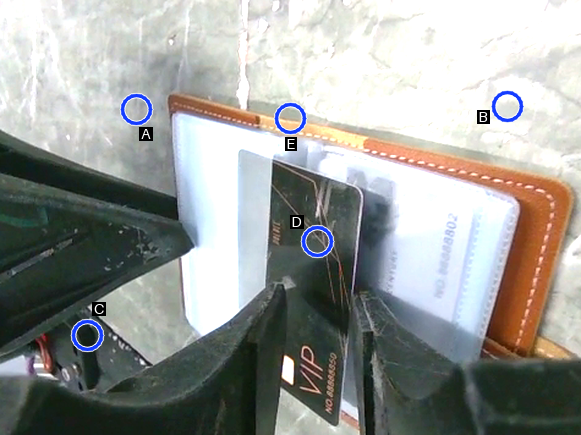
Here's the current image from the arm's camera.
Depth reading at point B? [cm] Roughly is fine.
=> 11 centimetres
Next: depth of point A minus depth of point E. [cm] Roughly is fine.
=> 7 centimetres
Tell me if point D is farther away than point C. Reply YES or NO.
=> NO
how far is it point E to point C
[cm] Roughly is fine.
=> 25 centimetres
